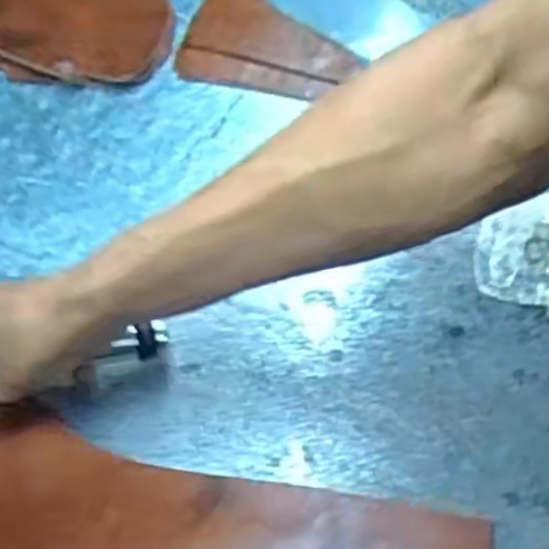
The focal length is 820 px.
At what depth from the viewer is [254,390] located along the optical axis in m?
0.522

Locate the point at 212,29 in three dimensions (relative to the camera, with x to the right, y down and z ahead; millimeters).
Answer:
(-46, -184, 676)

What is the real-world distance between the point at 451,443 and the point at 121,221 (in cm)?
28.0

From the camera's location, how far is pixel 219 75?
2.171ft

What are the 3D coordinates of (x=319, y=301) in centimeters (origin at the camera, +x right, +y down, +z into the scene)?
(3.0, 1.8, 54.7)

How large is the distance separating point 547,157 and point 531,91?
1.29 inches

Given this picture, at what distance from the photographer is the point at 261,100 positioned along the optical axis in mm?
647

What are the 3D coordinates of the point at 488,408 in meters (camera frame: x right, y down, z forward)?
(0.132, 0.083, 0.495)

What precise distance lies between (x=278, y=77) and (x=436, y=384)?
11.01 inches

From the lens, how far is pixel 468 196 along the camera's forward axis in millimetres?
369

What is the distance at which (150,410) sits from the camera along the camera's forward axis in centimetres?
52.0

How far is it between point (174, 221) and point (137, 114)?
262 mm

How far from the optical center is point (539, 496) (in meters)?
0.461

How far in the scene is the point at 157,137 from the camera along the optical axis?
0.637 meters

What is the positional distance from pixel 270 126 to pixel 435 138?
11.09 inches

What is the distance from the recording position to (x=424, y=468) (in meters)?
0.480

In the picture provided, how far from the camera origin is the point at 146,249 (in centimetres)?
41.3

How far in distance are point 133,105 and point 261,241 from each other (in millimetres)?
300
